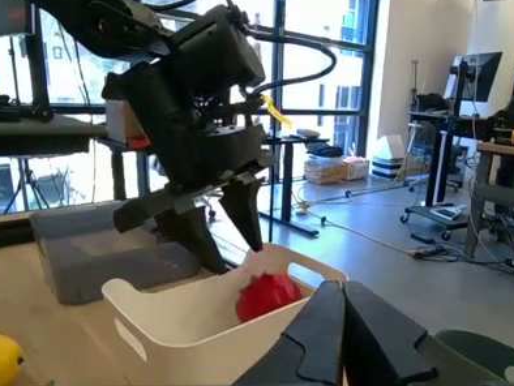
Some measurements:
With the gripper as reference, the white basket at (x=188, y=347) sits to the left.
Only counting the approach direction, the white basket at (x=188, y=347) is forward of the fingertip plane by 13.9 centimeters.
